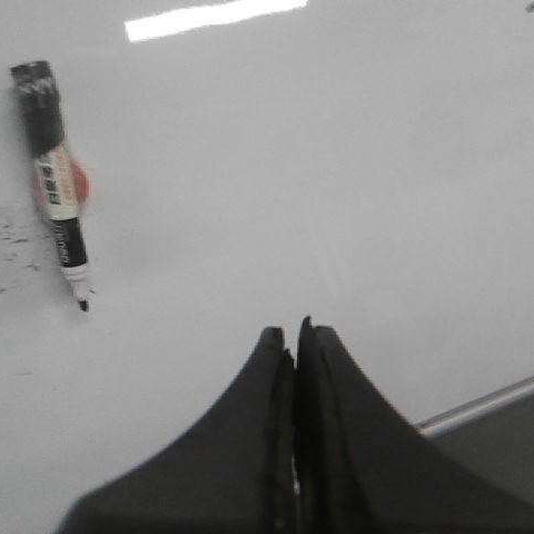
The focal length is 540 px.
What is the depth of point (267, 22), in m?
0.328
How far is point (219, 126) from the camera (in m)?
0.338
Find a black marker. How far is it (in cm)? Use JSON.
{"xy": [39, 99], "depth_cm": 27.6}
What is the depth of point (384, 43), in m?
0.355
